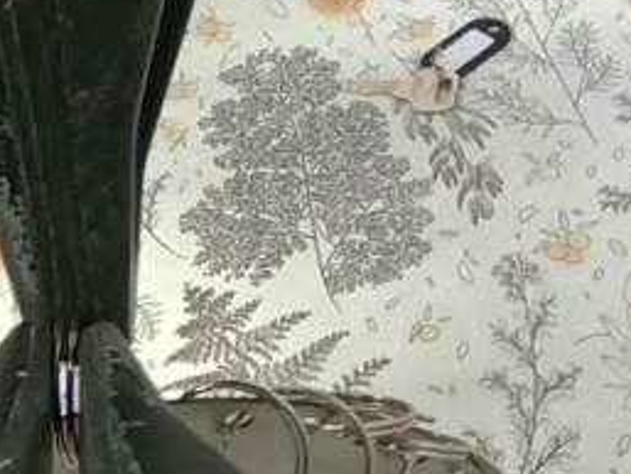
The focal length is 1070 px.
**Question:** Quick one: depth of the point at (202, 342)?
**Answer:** approx. 431 millimetres

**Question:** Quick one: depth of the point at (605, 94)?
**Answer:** approx. 500 millimetres

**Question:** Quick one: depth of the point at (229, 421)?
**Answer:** approx. 401 millimetres

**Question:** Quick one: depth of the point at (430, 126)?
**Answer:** approx. 496 millimetres

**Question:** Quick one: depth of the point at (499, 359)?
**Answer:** approx. 420 millimetres

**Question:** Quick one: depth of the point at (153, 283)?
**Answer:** approx. 452 millimetres

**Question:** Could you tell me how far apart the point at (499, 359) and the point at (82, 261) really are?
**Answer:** approx. 299 millimetres

